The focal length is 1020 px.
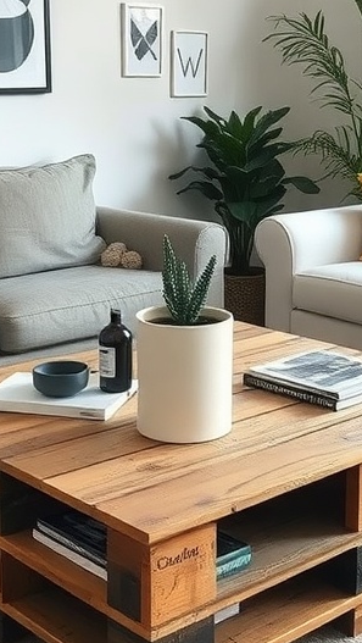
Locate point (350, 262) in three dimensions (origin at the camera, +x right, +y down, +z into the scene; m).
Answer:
(0.66, -0.23, 3.98)

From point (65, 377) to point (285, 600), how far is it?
65cm

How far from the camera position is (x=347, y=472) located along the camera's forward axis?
6.79ft

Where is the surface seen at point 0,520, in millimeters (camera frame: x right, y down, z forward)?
(-348, 380, 2028)

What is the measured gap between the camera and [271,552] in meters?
2.01

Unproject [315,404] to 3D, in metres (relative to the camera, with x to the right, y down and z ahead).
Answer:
(0.30, 0.18, 2.32)

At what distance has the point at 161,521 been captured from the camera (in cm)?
171

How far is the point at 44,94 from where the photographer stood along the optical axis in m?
4.14

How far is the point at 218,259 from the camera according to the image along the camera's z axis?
385 centimetres

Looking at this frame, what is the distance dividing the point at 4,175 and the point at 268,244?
1.03 metres

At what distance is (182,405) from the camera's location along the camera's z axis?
80.8 inches

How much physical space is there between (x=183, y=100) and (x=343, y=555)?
9.85ft

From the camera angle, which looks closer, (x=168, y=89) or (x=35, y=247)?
(x=35, y=247)

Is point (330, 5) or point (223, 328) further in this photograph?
point (330, 5)

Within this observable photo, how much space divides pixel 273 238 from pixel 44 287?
0.94m

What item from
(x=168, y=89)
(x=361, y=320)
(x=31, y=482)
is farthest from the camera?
(x=168, y=89)

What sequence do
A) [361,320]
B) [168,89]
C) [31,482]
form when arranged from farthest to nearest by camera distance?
[168,89], [361,320], [31,482]

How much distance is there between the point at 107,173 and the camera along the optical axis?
446 cm

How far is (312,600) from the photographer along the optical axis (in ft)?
6.85

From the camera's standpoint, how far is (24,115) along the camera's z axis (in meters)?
4.10

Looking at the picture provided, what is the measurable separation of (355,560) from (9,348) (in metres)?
1.50

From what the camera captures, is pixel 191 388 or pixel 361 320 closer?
pixel 191 388

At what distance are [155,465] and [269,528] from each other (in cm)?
31
